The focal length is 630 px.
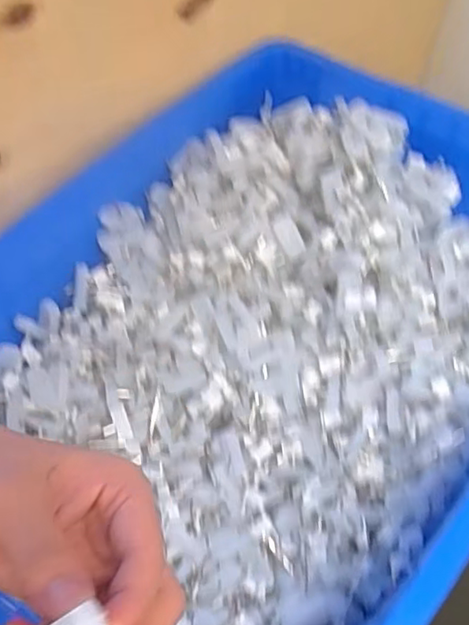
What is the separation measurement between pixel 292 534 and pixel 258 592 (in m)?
0.06

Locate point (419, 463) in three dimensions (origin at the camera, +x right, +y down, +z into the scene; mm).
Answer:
(155, 129, 523)

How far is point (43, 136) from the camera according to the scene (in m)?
0.58

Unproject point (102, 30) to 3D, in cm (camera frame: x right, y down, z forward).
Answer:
(-11.0, -22.4, 57.2)

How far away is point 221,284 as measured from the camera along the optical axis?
23.69 inches

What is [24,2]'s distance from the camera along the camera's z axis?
0.50m

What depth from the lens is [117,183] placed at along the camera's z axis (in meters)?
0.62

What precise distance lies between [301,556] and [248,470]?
8.8cm

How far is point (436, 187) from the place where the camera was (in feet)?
1.96

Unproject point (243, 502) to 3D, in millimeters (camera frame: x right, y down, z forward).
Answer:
(8, 169, 535)

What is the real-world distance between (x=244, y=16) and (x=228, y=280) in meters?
0.25

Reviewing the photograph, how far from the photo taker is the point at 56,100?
22.39 inches

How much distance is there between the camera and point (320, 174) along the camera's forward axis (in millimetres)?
633

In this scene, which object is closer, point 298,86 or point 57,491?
point 57,491

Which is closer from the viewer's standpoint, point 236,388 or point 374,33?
point 236,388

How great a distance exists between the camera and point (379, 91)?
2.216 ft

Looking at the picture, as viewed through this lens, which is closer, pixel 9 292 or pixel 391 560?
pixel 391 560

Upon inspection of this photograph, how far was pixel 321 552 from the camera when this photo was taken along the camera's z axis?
525 mm

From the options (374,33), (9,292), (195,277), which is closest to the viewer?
(9,292)

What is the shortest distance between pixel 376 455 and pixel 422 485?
0.05m

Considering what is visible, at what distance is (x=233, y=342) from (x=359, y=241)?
14.1 centimetres

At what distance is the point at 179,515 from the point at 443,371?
0.842 feet

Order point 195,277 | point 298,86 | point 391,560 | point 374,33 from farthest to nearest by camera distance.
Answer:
1. point 374,33
2. point 298,86
3. point 195,277
4. point 391,560
